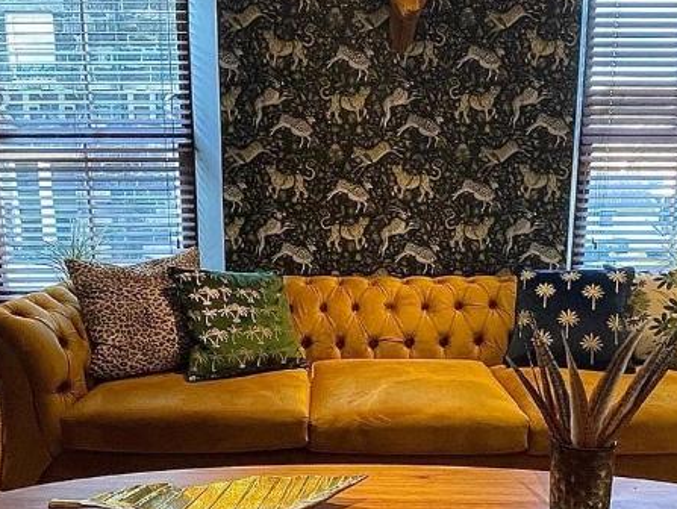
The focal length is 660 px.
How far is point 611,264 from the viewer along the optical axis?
3617 mm

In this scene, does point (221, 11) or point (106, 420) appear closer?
point (106, 420)

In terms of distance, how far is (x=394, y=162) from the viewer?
10.5ft

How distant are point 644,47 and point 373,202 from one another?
1666mm

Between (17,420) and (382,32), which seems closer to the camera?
(17,420)

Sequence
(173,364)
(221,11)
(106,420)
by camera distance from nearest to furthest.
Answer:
(106,420), (173,364), (221,11)

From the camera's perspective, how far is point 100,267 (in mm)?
2562

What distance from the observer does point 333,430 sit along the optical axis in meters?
2.19

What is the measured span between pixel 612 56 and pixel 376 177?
1443 mm

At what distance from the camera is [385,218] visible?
3211 millimetres

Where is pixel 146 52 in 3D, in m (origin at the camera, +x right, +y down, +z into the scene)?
(-1.01, -1.05, 3.55)

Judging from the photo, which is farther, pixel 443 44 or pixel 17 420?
pixel 443 44

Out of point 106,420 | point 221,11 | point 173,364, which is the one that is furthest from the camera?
point 221,11

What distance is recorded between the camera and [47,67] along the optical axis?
3552mm

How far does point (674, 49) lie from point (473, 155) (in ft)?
4.26

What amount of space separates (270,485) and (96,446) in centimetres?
95

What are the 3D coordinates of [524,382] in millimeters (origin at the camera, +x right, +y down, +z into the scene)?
(370, 260, 1301)

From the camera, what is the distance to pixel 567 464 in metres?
1.36

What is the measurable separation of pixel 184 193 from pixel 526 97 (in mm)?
1822

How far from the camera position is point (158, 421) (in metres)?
2.16

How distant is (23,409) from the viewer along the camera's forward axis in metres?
2.20

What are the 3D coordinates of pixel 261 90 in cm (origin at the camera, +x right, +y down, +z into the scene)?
(-36, -75, 314)

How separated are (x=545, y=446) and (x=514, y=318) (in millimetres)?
700
